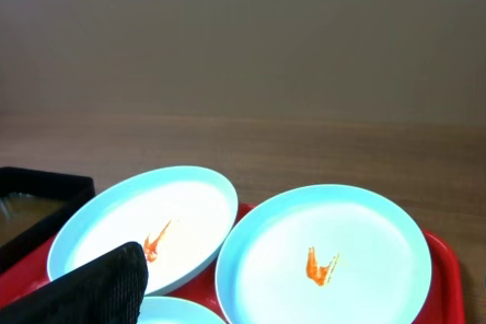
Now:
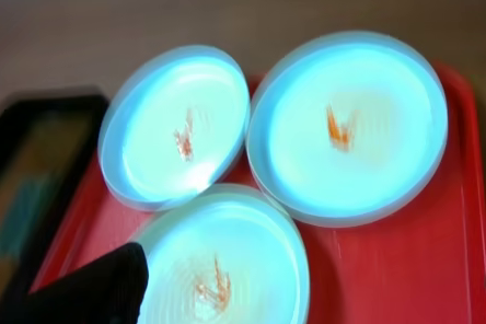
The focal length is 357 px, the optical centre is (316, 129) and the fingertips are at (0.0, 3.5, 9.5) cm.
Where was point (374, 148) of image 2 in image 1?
[351, 293]
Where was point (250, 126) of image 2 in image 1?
[226, 246]
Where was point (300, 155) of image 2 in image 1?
[270, 286]
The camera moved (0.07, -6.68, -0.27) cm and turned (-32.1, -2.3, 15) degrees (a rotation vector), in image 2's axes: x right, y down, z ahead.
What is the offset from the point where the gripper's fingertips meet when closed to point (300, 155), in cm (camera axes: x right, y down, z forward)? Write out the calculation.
Match in image 1: (270, 286)
Lens distortion: small
With the camera's turn undone = (270, 286) rotated by (32.1, 2.3, -15) degrees = (301, 83)
Disparity in y = 83 − 155 = -72 px
Pixels from centre = 83 − 129 = -46 px
Depth = (focal length × move down − pixels from centre × move ahead) / disparity = (357 × (-6.68) − (-46) × (-0.27)) / (-72) = (-2384.76 − 12.42) / (-72) = -2397.18 / (-72) = 33.3 cm
Right of the camera = (x − centre x) × depth / focal length = (300 − 316) × 33.3 / 357 = -1.5 cm
Down from the camera = (y − centre y) × depth / focal length = (155 − 129) × 33.3 / 357 = 2.4 cm
Offset = (right, down, depth) − fingertips = (-1.5, 2.4, 33.3) − (0.0, 3.5, 9.5) = (-1.5, -1.1, 23.8) cm
Between the fingers? no
